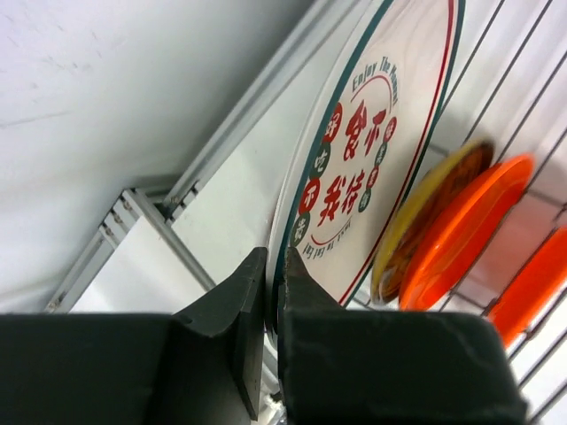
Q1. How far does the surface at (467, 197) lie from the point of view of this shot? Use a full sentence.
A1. The range from the camera to the surface at (467, 197) is 21.1 centimeters.

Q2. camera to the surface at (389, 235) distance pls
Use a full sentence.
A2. The range from the camera to the surface at (389, 235) is 23.9 centimeters.

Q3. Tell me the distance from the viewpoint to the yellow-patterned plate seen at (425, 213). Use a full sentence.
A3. From where the picture was taken, the yellow-patterned plate seen at (425, 213) is about 23.2 centimeters away.

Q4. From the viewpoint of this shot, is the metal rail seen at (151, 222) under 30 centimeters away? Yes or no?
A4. no

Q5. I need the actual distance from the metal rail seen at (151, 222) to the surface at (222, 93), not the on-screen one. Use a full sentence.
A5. Going straight from the metal rail seen at (151, 222) to the surface at (222, 93) covers 20.8 centimeters.

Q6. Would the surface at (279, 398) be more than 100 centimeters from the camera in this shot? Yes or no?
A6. no

